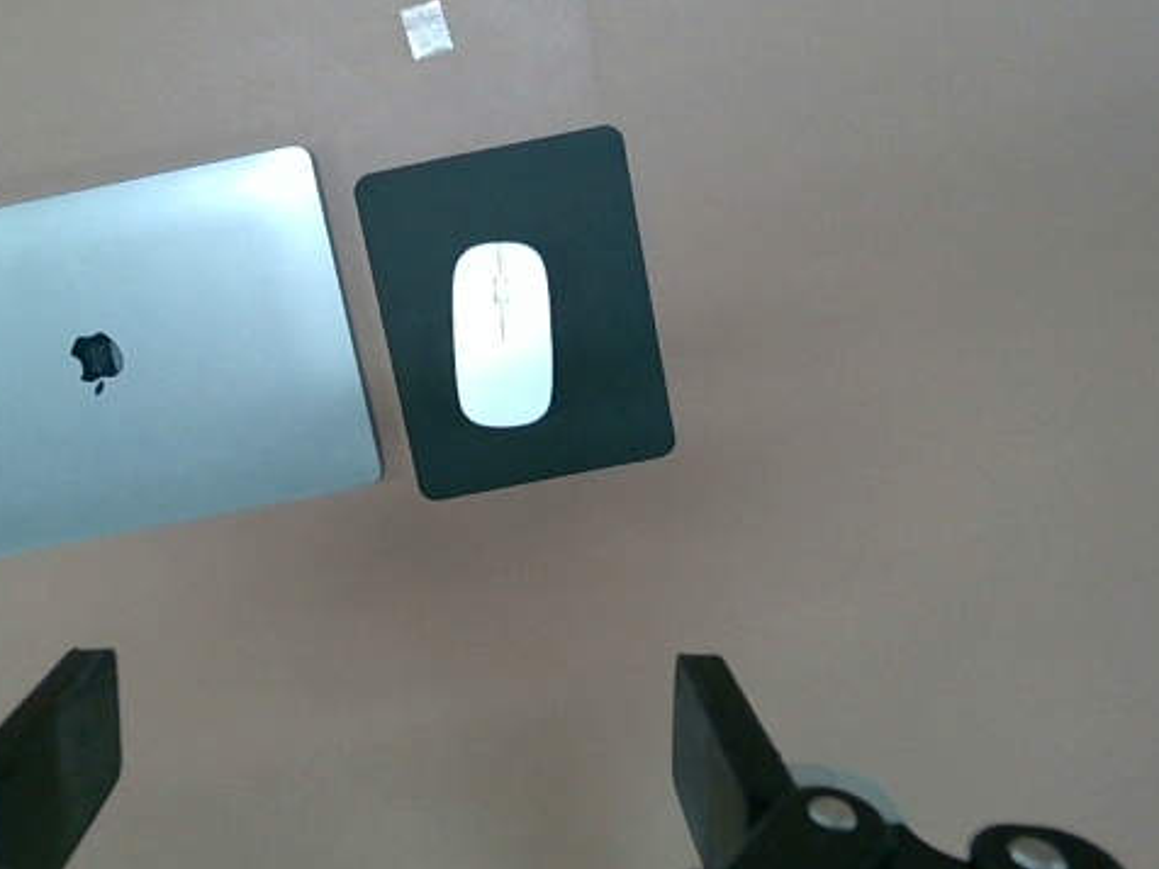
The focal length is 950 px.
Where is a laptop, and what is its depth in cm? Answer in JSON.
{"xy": [122, 356], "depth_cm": 57.6}
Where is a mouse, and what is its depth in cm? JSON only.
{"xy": [502, 315], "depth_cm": 56.6}
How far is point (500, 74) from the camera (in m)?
0.554
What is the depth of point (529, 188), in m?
0.564
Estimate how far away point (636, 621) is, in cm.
60.6
